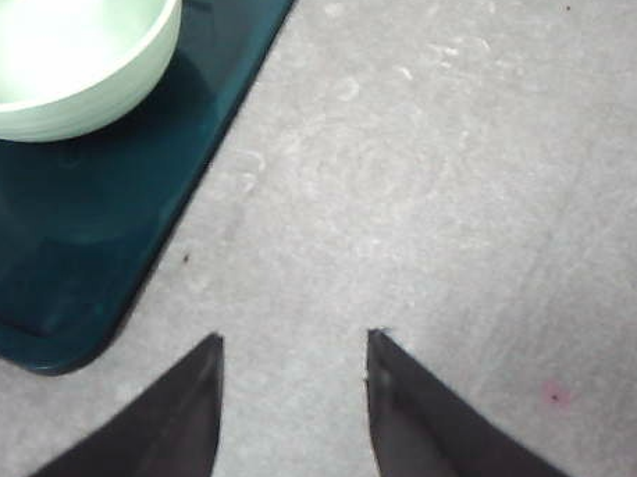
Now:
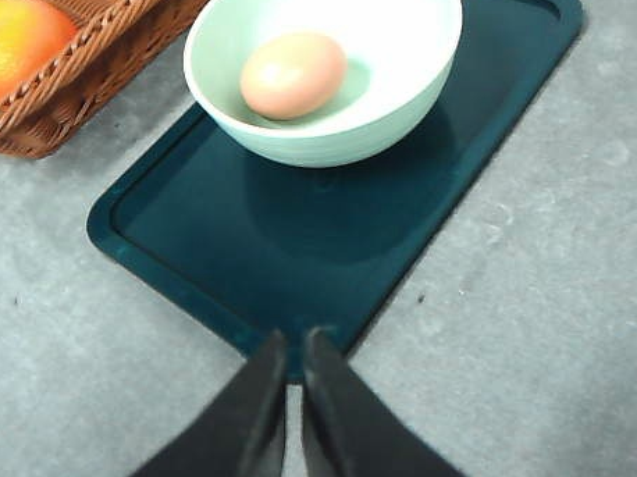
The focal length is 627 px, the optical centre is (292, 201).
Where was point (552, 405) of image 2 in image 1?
[316, 331]
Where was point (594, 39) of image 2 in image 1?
out of view
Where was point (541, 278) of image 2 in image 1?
[295, 216]
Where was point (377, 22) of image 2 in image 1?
out of view
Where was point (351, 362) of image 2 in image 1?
[121, 337]
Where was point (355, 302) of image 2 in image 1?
[117, 275]
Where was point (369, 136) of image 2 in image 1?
[100, 100]
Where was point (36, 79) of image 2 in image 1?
out of view
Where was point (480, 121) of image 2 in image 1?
[223, 73]
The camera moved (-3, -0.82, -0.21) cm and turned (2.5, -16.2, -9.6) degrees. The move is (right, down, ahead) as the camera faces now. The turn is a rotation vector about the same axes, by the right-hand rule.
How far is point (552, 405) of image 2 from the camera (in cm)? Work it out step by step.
Same point in image 1: (316, 331)
Lens distortion: small
With the camera's turn undone = (316, 331) rotated by (-2.5, 16.2, 9.6) degrees = (474, 385)
Parallax in x = 474 - 552 = -78 px
Pixels from centre = 474 - 292 = 182 px
Depth = (focal length · move right - pixels from centre · move ahead) / parallax = (627 · (-3) - 182 · (-0.21)) / (-78) = (-1881 - (-38.22)) / (-78) = -1842.78 / (-78) = 23.6 cm
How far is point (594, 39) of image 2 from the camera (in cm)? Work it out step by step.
Same point in image 1: out of view, so can't triangulate
Depth ≈ 34.0 cm
